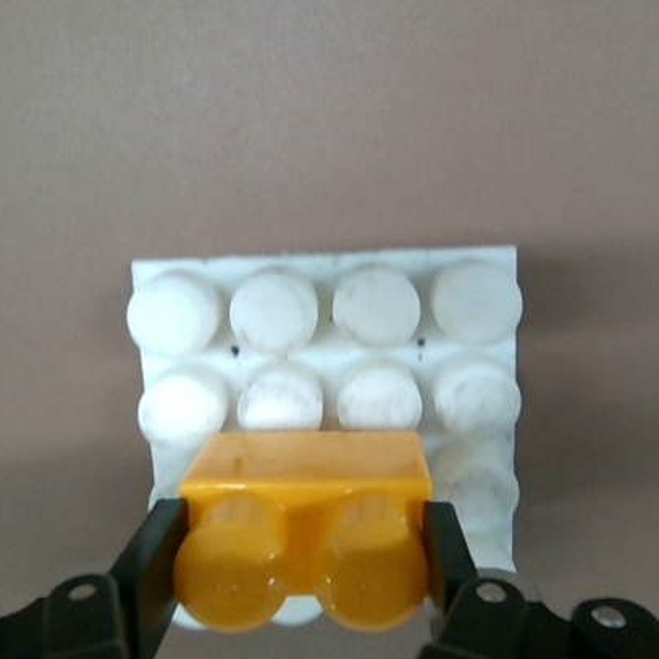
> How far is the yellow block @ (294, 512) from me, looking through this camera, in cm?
15.3 cm
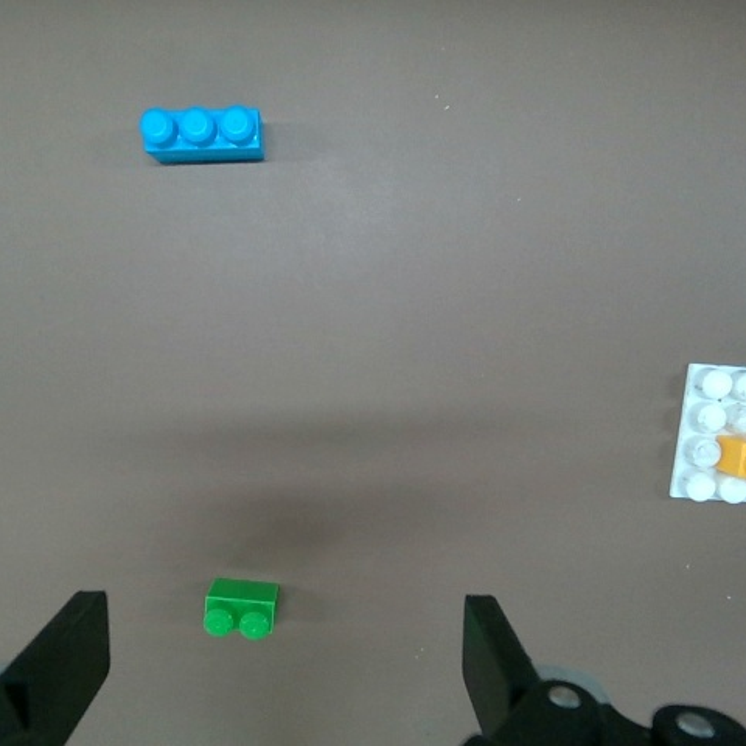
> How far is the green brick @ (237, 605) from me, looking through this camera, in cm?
54.0 cm
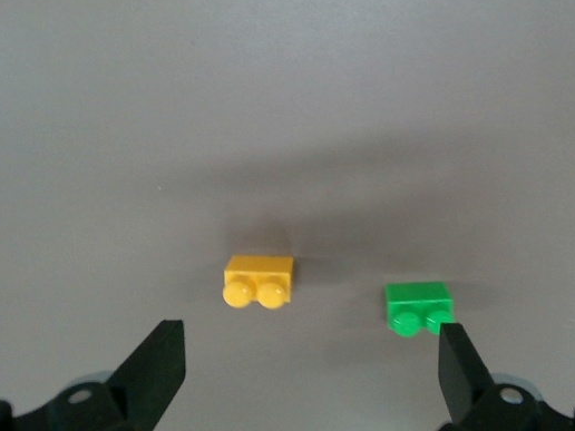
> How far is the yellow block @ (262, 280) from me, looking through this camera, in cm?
40.5 cm
